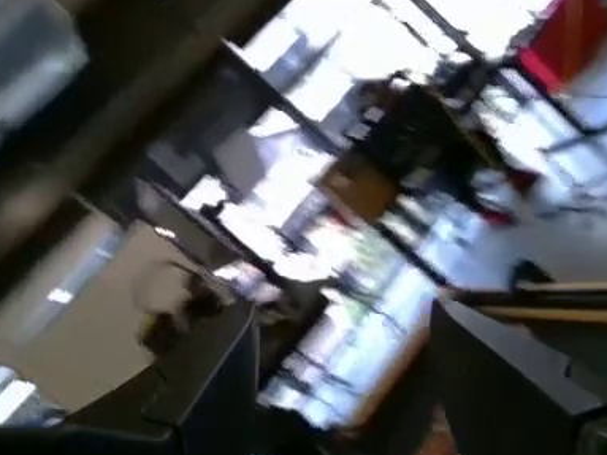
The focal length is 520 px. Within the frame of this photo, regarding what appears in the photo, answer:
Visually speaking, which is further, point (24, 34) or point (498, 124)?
point (498, 124)

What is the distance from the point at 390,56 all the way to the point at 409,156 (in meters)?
1.788

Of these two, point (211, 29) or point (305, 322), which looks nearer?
point (305, 322)

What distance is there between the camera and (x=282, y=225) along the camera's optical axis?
3746 millimetres

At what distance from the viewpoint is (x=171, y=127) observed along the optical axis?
3.445 meters

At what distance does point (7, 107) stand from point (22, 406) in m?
1.765

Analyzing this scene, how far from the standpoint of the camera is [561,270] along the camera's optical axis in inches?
94.89

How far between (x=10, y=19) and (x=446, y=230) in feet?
9.410

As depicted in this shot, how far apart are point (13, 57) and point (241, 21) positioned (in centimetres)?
156.0

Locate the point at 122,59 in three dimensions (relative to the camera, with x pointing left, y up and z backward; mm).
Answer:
(1184, 1101, -3348)

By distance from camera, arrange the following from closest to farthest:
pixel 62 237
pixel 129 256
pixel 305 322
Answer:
pixel 305 322 < pixel 129 256 < pixel 62 237

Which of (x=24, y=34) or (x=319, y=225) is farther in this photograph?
(x=319, y=225)

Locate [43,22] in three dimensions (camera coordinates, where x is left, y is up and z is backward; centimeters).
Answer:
(138.3, 108.8, -270.6)

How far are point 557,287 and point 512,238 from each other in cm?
253.5

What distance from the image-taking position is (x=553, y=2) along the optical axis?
13.089 feet

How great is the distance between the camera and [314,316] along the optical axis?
1.223 metres

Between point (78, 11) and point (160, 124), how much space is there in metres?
0.870

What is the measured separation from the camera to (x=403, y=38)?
403.3 cm

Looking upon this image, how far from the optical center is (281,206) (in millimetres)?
3762

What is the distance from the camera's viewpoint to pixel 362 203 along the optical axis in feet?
8.305

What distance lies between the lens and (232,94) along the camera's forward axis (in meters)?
3.595

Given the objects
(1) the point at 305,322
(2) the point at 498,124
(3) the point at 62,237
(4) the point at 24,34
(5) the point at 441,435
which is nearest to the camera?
(5) the point at 441,435

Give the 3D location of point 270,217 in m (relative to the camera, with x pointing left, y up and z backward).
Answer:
(0.241, 0.069, -3.741)
